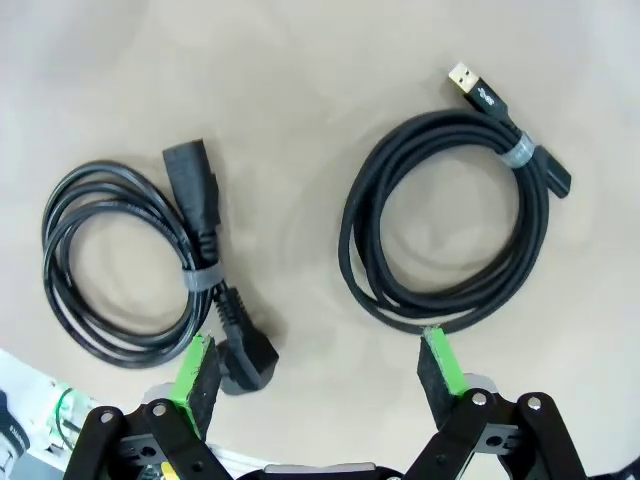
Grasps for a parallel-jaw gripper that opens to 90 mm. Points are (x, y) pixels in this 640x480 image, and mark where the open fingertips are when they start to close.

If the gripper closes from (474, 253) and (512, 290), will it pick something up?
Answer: Yes

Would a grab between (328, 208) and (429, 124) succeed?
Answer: No

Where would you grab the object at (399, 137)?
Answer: [[347, 136], [416, 188]]

